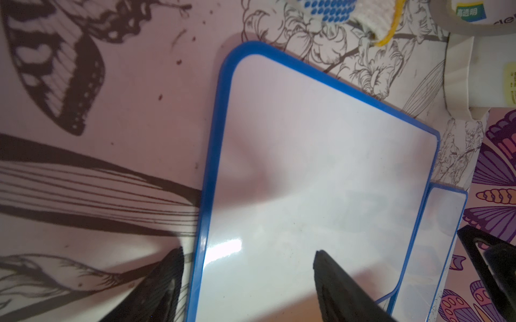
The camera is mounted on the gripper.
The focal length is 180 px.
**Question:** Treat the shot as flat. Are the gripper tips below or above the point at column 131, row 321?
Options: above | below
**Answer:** above

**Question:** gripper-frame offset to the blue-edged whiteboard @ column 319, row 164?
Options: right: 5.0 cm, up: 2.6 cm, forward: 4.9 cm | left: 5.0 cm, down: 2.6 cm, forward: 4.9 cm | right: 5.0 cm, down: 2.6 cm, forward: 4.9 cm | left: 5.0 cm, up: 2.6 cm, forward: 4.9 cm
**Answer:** right: 5.0 cm, up: 2.6 cm, forward: 4.9 cm

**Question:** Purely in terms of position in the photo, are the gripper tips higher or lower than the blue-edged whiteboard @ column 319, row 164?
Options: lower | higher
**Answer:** lower

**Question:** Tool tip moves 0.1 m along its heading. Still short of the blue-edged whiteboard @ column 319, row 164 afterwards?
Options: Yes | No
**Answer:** No

